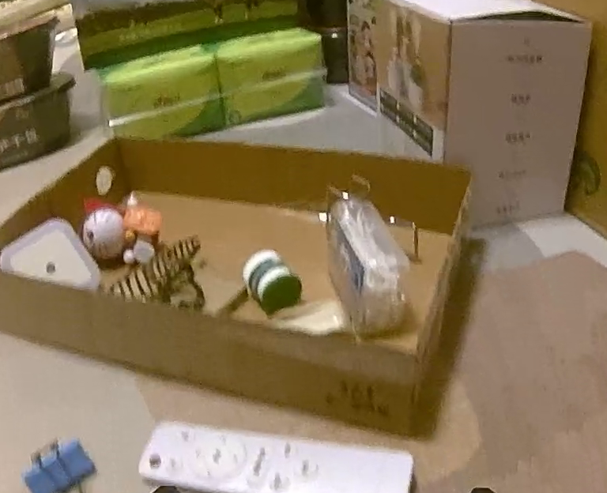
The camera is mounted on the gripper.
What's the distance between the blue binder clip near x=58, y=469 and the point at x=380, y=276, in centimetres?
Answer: I get 22.2 centimetres.
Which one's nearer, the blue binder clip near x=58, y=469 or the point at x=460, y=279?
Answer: The blue binder clip near x=58, y=469 sits closer.
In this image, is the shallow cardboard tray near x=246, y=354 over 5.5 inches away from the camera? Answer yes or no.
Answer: yes
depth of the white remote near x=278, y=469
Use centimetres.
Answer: Its depth is about 28.6 centimetres.
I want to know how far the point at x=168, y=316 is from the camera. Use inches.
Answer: Around 12.9 inches.
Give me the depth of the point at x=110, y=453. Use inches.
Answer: Depth: 12.5 inches.
